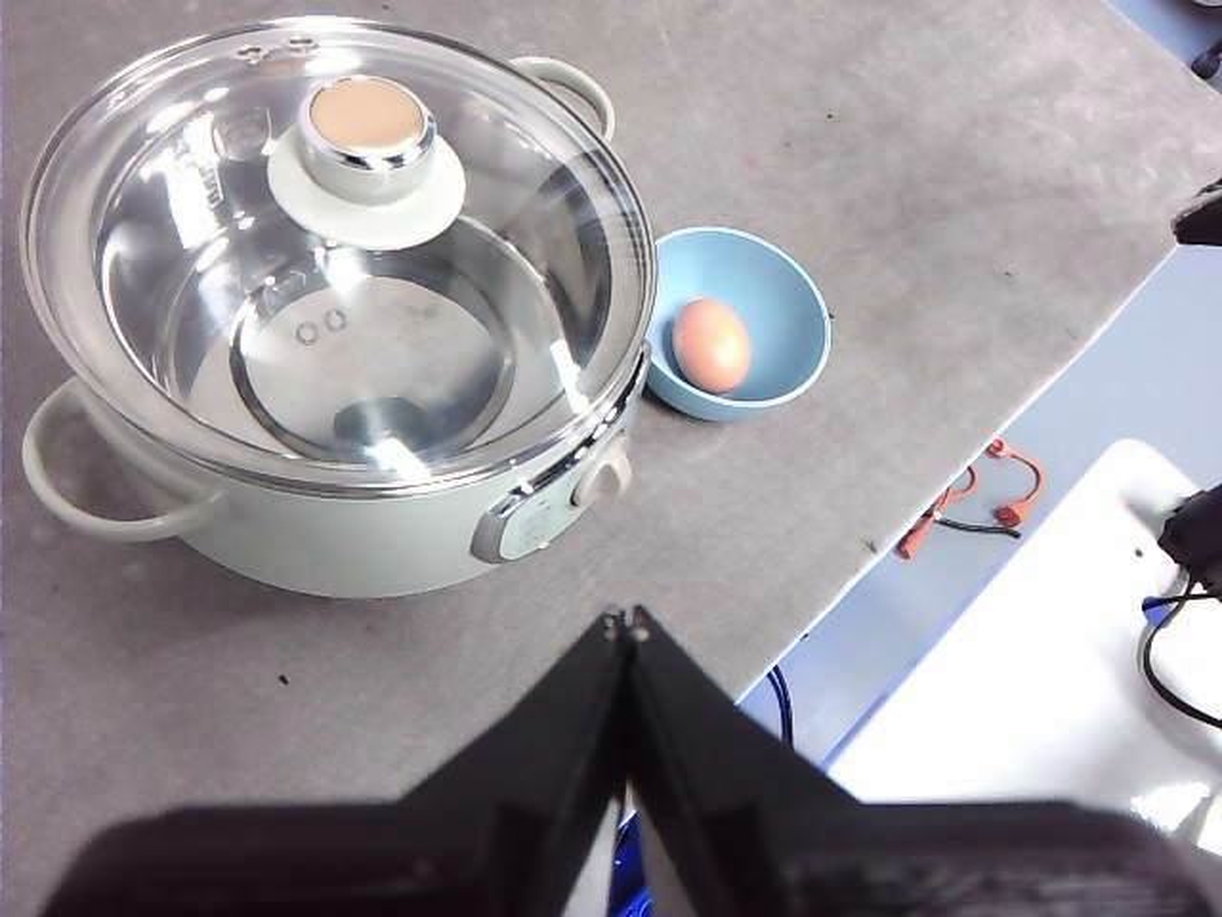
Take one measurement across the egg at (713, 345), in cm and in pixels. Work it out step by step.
Physical size ≈ 4.4 cm
Opposite edges: (673, 345), (749, 345)
Size in pixels = 749 - 673 = 76 px
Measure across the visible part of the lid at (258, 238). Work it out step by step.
Physical size ≈ 23.8 cm
Opposite edges: (33, 185), (644, 329)
Size in pixels = √((644 - 33)² + (329 - 185)²) = 628 px
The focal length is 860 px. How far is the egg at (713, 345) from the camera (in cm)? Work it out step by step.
Depth = focal length · physical size / size in pixels = 860 · 4.4 / 76 = 49.8 cm
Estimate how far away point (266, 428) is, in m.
0.39
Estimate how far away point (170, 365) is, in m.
0.36
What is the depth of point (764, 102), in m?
0.64
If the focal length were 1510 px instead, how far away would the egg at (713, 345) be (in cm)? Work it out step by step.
Depth = focal length · physical size / size in pixels = 1510 · 4.4 / 76 = 87.4 cm
